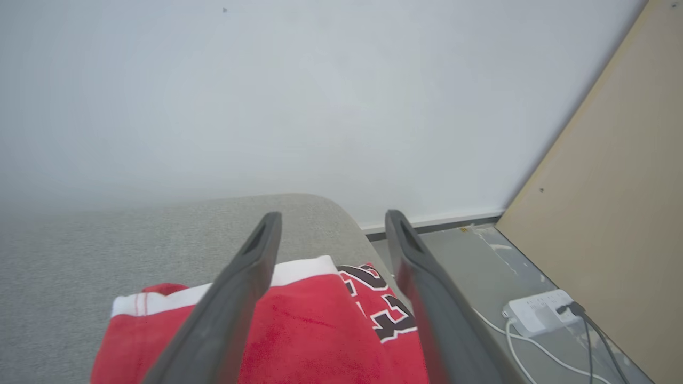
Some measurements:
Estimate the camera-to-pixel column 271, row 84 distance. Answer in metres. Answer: 0.410 meters
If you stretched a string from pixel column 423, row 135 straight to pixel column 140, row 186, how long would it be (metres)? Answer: 0.549 meters
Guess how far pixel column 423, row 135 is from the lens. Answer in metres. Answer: 0.555 meters
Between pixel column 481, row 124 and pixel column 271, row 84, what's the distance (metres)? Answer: 0.455 meters
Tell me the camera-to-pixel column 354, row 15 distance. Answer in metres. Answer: 0.381 meters
